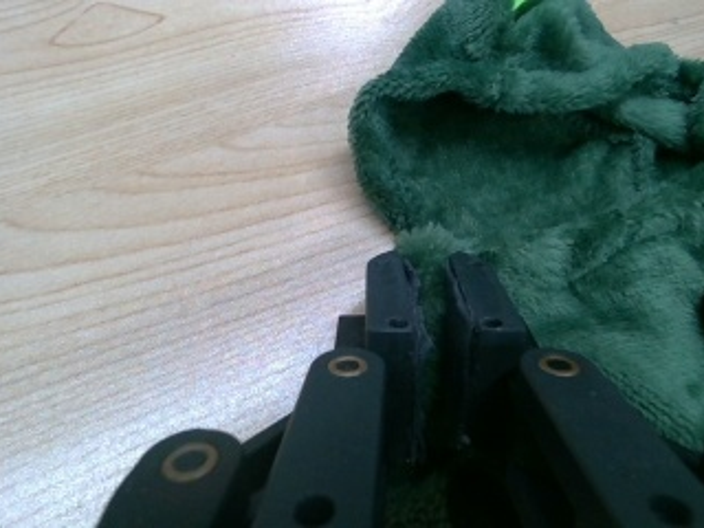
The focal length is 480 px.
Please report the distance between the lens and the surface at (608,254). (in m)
0.098 meters, roughly.

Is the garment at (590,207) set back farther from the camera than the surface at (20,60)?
no

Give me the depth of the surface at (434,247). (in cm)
I'd say 9.9 centimeters.

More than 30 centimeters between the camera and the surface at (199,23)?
no

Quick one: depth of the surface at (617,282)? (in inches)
It's 3.8 inches away.

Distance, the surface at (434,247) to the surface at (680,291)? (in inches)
~2.0 inches

